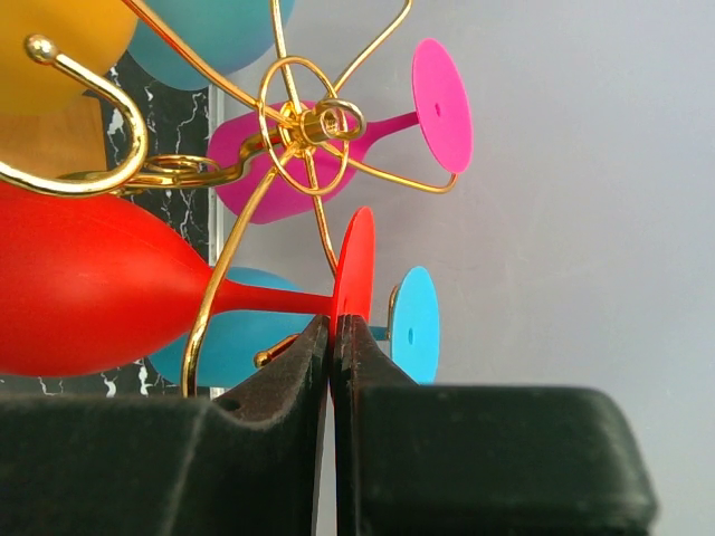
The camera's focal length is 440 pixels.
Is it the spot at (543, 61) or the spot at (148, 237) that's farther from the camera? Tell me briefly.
Probably the spot at (543, 61).
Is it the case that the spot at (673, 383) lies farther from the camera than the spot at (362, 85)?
Nope
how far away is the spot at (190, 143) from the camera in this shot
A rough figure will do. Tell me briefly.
Depth: 51 centimeters.
